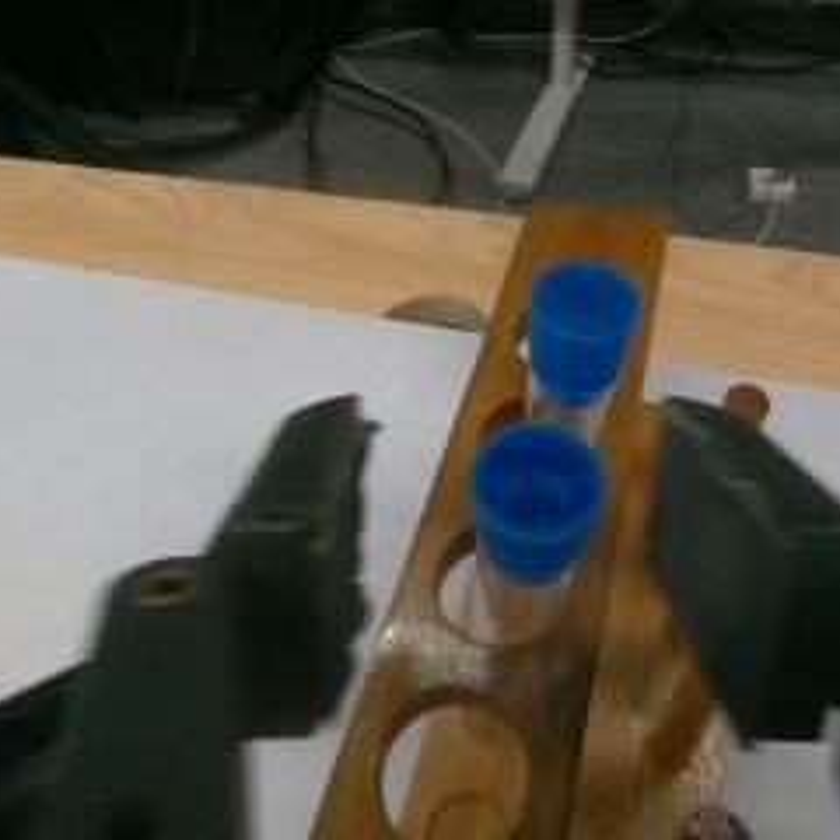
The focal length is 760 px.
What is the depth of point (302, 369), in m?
0.281
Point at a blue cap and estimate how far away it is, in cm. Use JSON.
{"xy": [540, 470], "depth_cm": 9.8}
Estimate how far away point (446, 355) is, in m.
0.279
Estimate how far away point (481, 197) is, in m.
1.402
